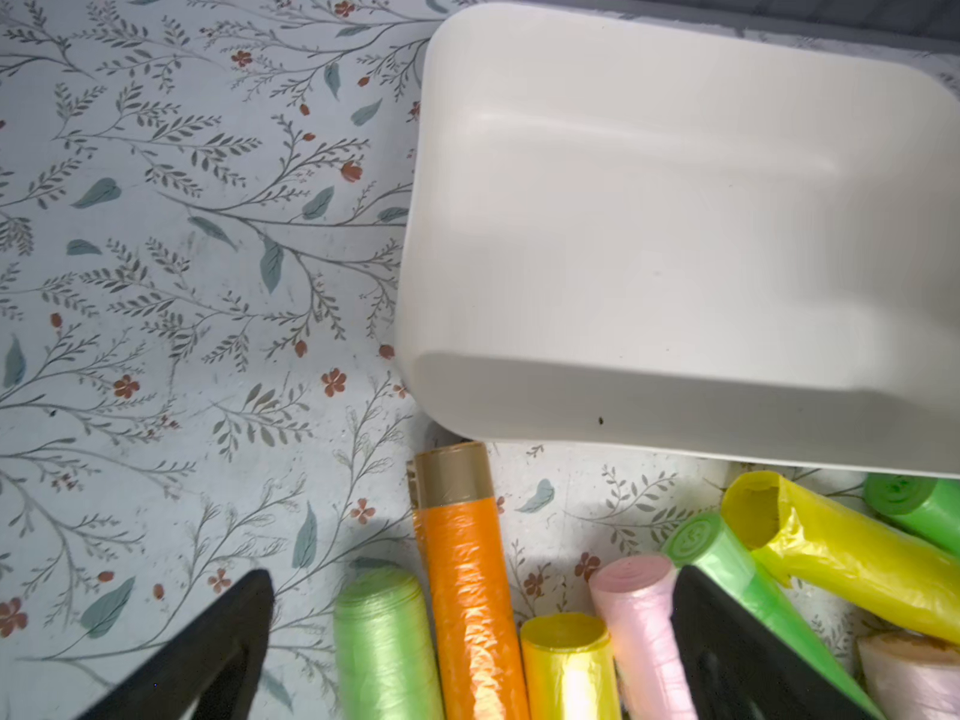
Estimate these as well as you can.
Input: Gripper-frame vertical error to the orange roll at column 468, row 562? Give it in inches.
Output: 3.7 inches down
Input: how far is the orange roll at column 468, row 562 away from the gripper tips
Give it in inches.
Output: 4.9 inches
